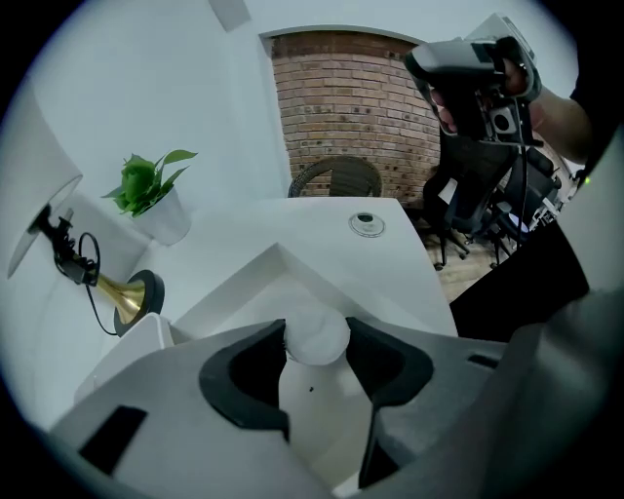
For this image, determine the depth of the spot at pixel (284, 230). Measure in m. Close to 0.258 m.
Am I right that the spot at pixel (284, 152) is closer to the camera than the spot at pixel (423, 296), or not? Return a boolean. false
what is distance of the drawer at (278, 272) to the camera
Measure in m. Roughly 0.176 m.
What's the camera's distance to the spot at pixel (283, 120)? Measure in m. I'd estimate 0.813 m.
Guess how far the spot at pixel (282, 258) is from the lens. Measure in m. 0.168 m.
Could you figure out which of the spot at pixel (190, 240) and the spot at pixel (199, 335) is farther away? Probably the spot at pixel (190, 240).
